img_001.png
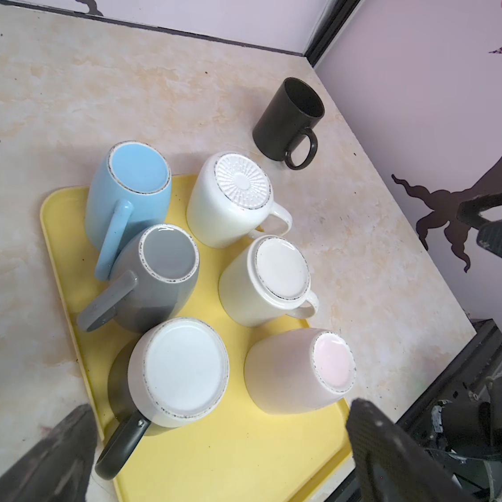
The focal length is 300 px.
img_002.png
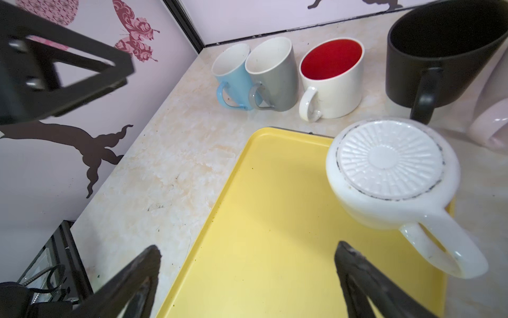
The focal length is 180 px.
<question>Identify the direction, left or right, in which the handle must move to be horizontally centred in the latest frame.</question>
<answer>left</answer>
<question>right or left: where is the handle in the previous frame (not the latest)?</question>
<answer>left</answer>
